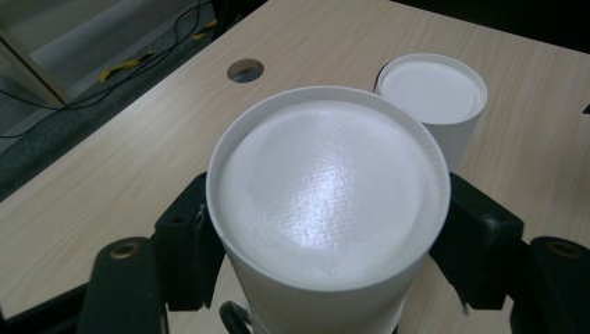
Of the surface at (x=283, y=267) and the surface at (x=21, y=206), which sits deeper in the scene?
surface at (x=21, y=206)
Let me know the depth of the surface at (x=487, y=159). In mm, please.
299
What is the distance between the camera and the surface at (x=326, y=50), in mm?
409
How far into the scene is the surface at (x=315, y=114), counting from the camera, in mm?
90
